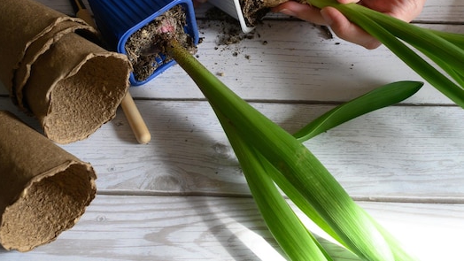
Tell me the distance from the viewpoint to the ribbed blue pot at (135, 11).
A) 255.1 cm
B) 133.5 cm
C) 69.9 cm
D) 487.4 cm
=> C)
